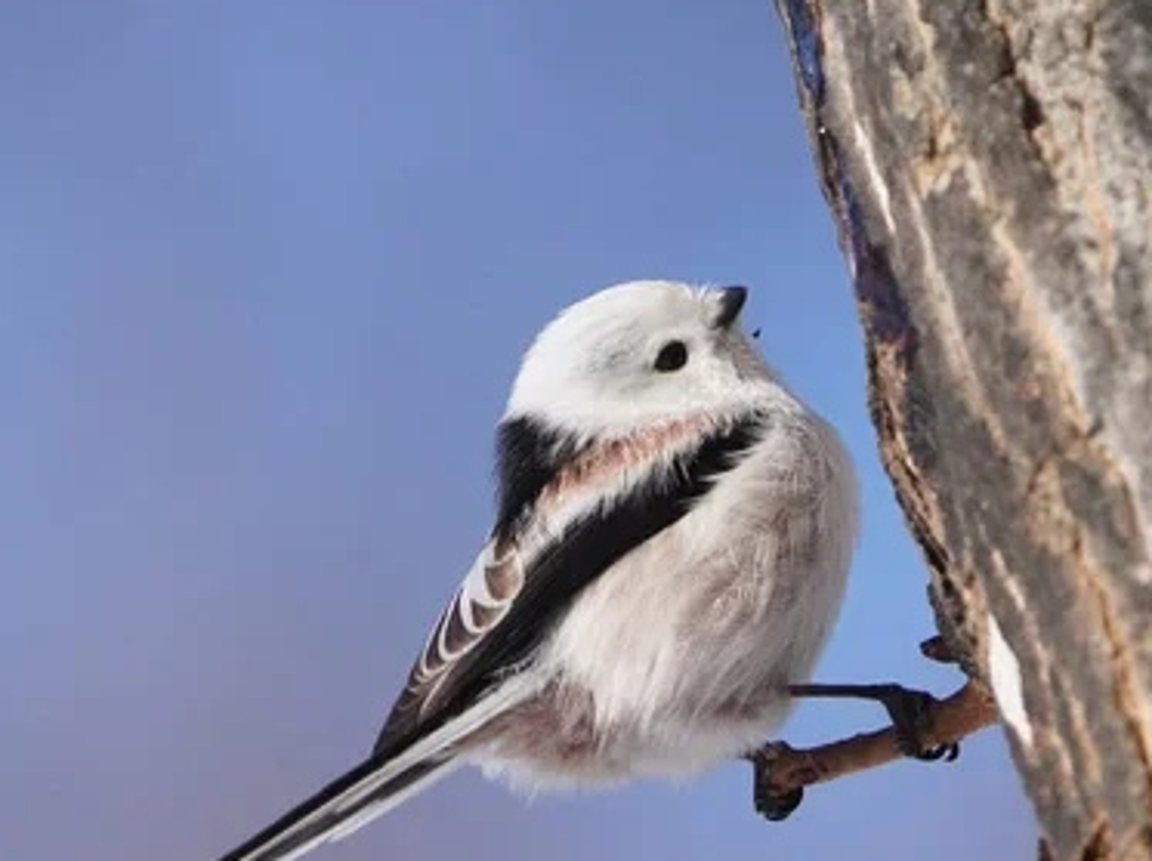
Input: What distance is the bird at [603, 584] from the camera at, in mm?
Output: 346 mm
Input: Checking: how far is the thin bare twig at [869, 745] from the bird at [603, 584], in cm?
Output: 4 cm
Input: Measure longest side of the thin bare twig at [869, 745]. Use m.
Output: 0.03 m
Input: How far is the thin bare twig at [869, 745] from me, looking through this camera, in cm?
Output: 33 cm
